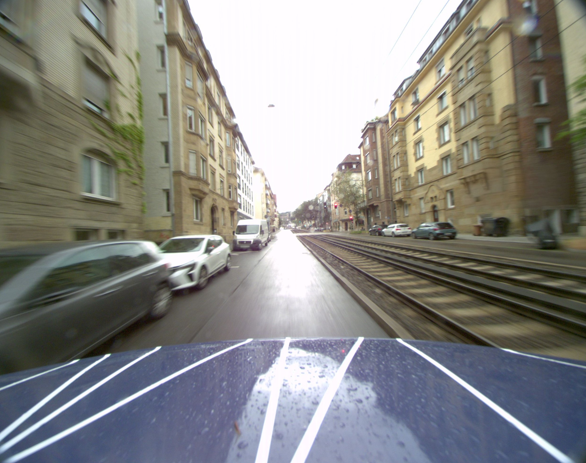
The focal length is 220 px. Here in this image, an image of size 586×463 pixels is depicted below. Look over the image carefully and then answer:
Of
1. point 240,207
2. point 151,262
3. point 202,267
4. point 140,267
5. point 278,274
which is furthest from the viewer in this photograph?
point 240,207

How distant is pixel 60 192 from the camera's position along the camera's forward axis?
21.3 feet

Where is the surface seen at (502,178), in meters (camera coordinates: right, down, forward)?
(15.49, -3.90, 16.31)

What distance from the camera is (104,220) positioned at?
8029 millimetres

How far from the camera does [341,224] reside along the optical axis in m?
66.7

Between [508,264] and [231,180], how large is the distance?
24788 millimetres

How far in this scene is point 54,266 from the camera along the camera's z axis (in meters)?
2.38

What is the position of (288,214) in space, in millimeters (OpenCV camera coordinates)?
(-1523, -4992, 61773)

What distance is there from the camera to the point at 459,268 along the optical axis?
7.93m

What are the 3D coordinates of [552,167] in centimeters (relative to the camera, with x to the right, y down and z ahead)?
(1828, -451, 1559)

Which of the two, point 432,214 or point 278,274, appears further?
point 432,214

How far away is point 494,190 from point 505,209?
172cm

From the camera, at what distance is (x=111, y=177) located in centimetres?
867

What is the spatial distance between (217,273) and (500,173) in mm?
21055

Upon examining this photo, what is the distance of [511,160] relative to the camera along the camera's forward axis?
1560 cm

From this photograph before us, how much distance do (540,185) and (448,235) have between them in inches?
262

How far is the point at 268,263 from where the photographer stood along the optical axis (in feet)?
34.0

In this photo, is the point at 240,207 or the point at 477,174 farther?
the point at 240,207

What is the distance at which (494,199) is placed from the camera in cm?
1703

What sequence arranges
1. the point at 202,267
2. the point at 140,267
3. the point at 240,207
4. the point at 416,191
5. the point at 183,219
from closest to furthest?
1. the point at 140,267
2. the point at 202,267
3. the point at 183,219
4. the point at 416,191
5. the point at 240,207

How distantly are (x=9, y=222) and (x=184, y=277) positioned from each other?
15.4 feet

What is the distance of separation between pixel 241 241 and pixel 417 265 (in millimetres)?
11202

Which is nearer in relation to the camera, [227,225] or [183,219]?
[183,219]
